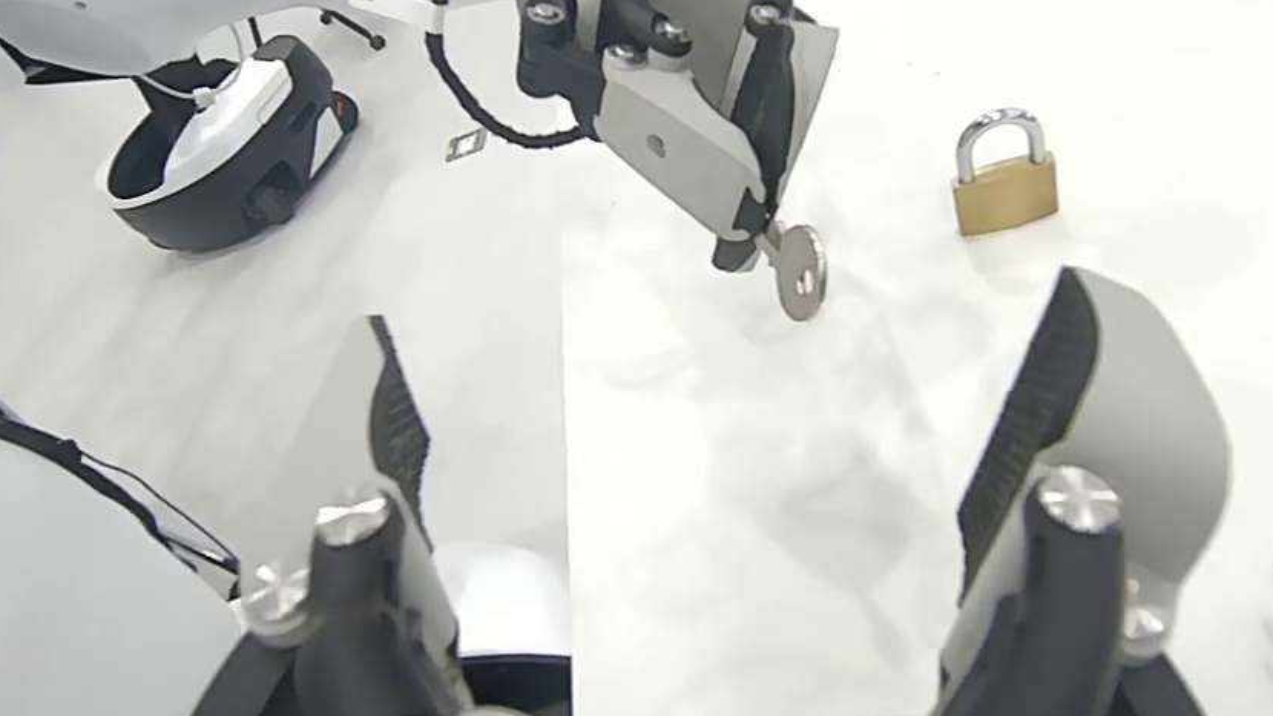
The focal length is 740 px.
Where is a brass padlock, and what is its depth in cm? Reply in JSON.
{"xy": [996, 197], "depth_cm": 33.1}
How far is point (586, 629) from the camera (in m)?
0.292
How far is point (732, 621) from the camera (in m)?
0.271
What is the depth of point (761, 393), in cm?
33.5
